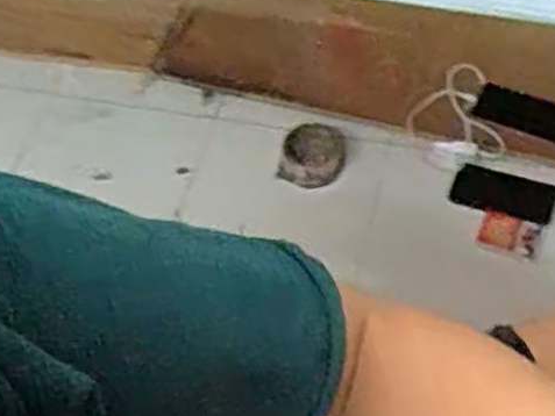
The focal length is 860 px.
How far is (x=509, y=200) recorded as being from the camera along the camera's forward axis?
53.63 inches

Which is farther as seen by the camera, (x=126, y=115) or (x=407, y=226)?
(x=126, y=115)

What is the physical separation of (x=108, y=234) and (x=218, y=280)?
0.04m

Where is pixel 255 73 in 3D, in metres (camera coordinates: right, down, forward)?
(-0.041, -0.260, 1.690)

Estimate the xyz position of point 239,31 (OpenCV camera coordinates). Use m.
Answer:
(-0.072, -0.341, 1.699)

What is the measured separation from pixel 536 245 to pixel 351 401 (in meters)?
1.06

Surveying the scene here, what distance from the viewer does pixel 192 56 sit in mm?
1729

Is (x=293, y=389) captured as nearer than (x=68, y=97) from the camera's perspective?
Yes

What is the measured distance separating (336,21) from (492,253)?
56.7cm

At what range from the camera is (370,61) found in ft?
5.18

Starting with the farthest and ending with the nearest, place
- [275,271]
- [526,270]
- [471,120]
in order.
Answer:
[471,120], [526,270], [275,271]

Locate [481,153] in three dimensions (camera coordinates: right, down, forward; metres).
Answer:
(0.337, -0.090, 1.404)

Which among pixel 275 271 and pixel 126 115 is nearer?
pixel 275 271

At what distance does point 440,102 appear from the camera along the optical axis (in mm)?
1475

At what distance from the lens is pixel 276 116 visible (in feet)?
5.10

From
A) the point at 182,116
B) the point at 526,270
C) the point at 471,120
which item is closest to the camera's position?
the point at 526,270

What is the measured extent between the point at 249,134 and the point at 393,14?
1.182 ft

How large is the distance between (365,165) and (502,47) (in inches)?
13.05

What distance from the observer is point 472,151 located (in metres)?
1.40

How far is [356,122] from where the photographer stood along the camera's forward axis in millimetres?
1502

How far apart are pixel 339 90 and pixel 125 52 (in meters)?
0.45

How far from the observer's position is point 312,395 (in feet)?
1.12

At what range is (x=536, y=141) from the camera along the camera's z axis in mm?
1400
